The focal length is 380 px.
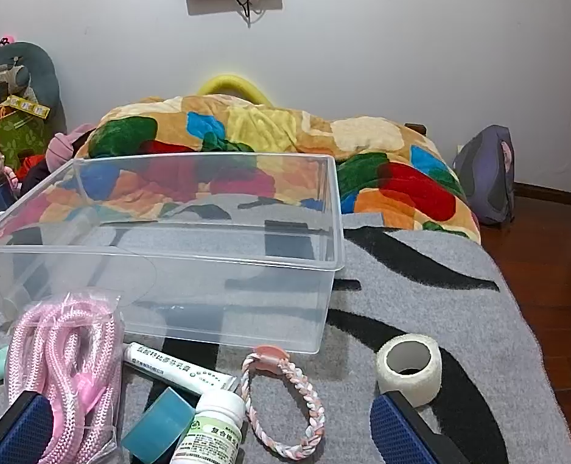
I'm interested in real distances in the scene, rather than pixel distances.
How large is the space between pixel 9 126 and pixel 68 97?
391 mm

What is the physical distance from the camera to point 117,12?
1.435 metres

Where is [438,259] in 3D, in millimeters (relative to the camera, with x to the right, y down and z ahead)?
(138, 19, 317)

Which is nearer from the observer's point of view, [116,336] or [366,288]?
[116,336]

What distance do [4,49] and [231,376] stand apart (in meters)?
2.101

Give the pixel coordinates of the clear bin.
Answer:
(170,251)

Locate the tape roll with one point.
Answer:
(408, 370)

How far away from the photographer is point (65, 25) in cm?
142.8

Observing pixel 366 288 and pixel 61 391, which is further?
pixel 366 288

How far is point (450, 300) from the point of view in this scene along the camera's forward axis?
0.267 metres

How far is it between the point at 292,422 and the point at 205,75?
172.0 cm

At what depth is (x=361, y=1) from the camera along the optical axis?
4.678 feet

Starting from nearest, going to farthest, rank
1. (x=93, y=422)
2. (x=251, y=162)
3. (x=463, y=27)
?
(x=93, y=422) → (x=251, y=162) → (x=463, y=27)

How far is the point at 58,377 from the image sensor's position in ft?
0.543

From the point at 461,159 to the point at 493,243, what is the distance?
42.3 centimetres

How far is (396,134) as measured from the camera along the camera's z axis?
0.860 m

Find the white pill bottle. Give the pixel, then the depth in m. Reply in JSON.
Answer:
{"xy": [209, 443], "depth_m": 0.144}

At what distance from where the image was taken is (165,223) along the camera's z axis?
360 mm

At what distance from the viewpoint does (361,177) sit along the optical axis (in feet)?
2.459

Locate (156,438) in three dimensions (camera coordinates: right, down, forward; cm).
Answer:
(-5.5, 9.2, 14.2)
